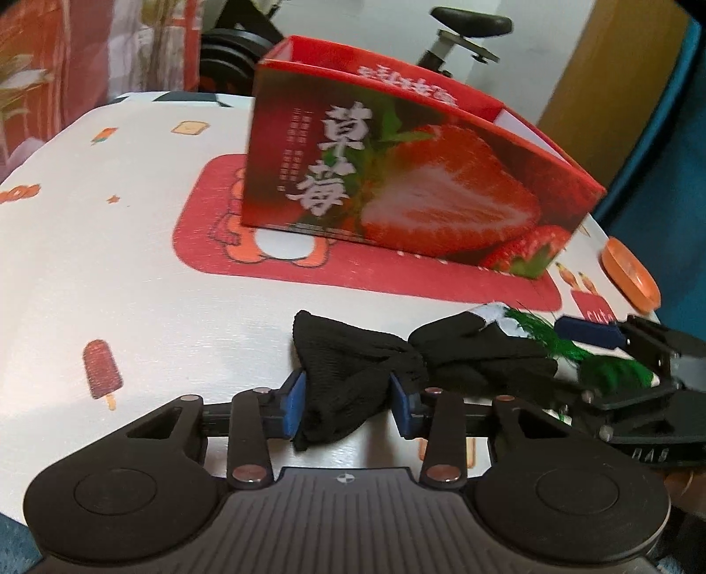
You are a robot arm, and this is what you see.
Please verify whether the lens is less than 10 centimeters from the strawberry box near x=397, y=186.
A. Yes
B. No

B

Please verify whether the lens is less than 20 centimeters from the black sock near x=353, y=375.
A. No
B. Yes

B

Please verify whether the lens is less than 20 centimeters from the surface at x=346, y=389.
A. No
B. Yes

B

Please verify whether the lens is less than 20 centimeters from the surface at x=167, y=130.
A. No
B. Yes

A

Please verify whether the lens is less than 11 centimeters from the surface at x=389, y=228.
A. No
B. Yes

A

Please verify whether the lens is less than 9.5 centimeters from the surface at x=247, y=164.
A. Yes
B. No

B

